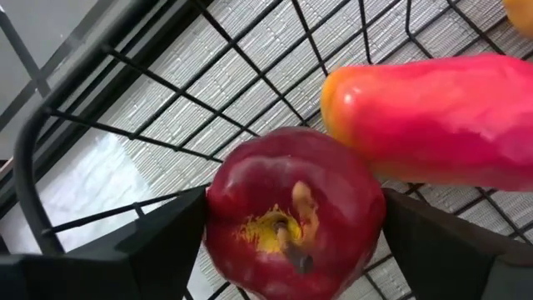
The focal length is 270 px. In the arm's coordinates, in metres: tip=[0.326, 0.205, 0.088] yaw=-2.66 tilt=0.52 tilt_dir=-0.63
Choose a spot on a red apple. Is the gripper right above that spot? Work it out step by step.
Red apple: at (291, 217)
Where the gripper would land: (293, 199)
Error right in the image ≈ 0.003 m
Error up in the image ≈ -0.004 m
Image right, in the arm's axes = (cos(yaw), sin(yaw)) = (cos(-2.66), sin(-2.66)) = (-0.886, -0.463)
Image up, in the arm's axes = (-sin(yaw), cos(yaw)) = (0.463, -0.886)
Move = error right × image right + error up × image up = 0.003 × (-0.886, -0.463) + (-0.004) × (0.463, -0.886) = (-0.005, 0.002) m
Target = tip + move = (0.326, 0.205) + (-0.005, 0.002) = (0.321, 0.207) m
Length of the move = √((-0.005)² + 0.002²) = 0.005 m
Lined up (within 0.02 m)? 0.005 < 0.02, so yes
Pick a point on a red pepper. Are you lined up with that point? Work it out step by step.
Red pepper: at (440, 117)
Where the gripper would land: (293, 199)
Error right in the image ≈ 0.057 m
Error up in the image ≈ 0.032 m
Image right, in the arm's axes = (cos(yaw), sin(yaw)) = (cos(-2.66), sin(-2.66)) = (-0.886, -0.463)
Image up, in the arm's axes = (-sin(yaw), cos(yaw)) = (0.463, -0.886)
Move = error right × image right + error up × image up = 0.057 × (-0.886, -0.463) + 0.032 × (0.463, -0.886) = (-0.036, -0.055) m
Target = tip + move = (0.326, 0.205) + (-0.036, -0.055) = (0.290, 0.150) m
Length of the move = √((-0.036)² + (-0.055)²) = 0.066 m
Lined up (within 0.02 m)? 0.066 ≥ 0.02, so no
